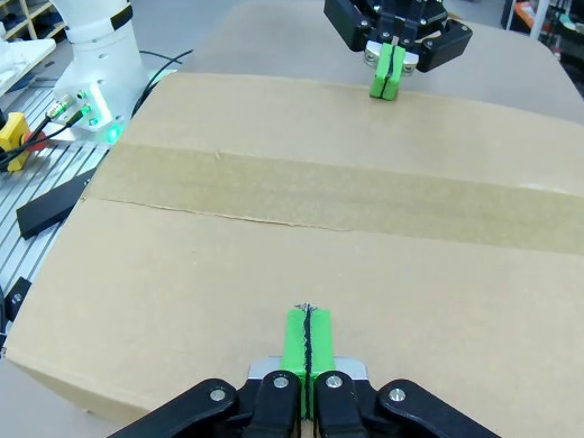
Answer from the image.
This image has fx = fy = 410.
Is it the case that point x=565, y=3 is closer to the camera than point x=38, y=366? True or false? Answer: False
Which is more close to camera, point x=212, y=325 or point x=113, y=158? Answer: The nearer one is point x=212, y=325.
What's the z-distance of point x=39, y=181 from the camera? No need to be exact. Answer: Close to 59 centimetres.
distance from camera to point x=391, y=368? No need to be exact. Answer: About 15 centimetres from the camera.
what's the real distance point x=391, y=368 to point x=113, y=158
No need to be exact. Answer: Best guess: 20 centimetres.
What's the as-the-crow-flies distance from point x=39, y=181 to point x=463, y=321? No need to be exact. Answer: Somewhere around 66 centimetres.
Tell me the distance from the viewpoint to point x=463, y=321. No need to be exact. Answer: Looks like 16 centimetres.
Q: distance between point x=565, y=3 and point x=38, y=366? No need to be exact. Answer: roughly 306 centimetres
